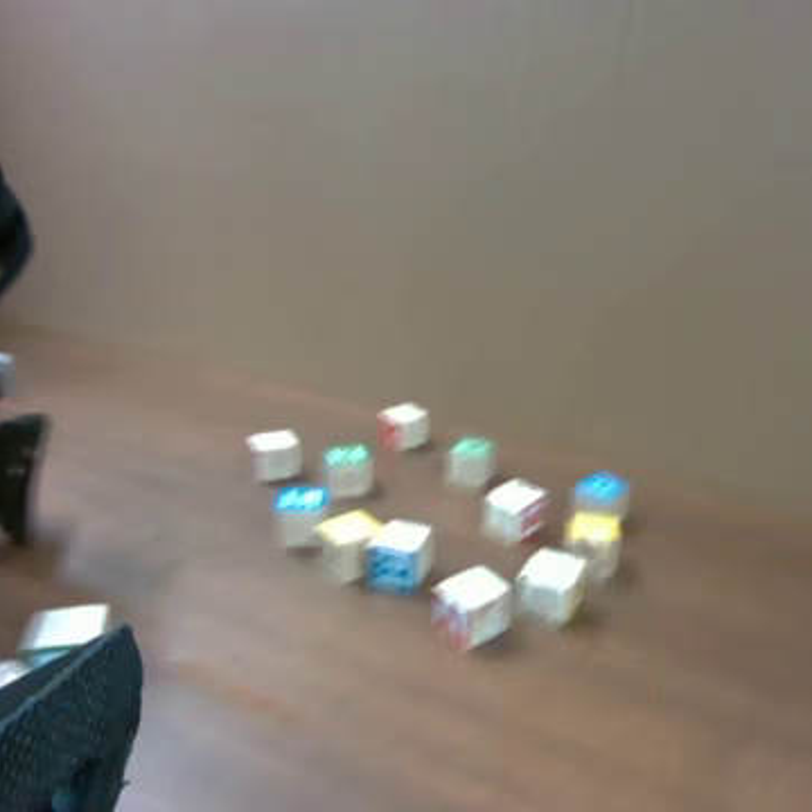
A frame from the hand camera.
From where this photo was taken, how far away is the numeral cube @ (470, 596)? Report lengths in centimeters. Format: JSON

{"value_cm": 40.6}

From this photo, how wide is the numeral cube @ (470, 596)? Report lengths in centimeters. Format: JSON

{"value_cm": 4.3}

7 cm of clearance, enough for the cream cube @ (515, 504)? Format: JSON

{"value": true}

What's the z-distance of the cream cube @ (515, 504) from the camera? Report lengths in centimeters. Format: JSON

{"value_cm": 51.4}

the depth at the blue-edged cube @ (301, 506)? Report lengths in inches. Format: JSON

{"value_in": 19.1}

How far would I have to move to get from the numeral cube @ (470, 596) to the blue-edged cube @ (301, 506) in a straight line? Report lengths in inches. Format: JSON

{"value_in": 5.7}

